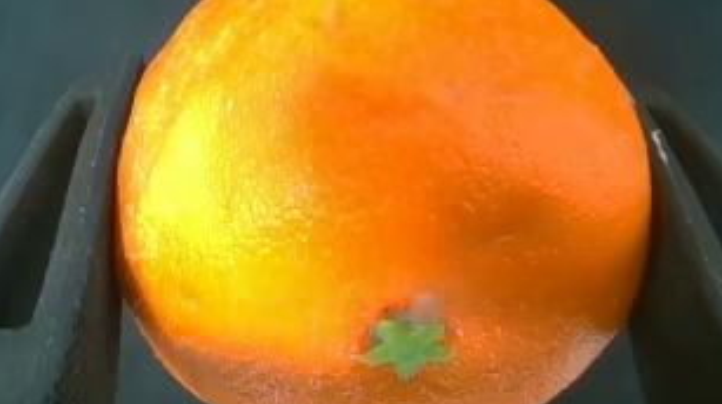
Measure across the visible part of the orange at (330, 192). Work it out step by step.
Physical size ≈ 6.6 cm
Endpoints: (118, 192), (647, 192)
Size in pixels = 647 - 118 = 529 px
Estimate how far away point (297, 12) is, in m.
0.09
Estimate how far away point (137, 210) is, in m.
0.09
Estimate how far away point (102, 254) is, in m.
0.09
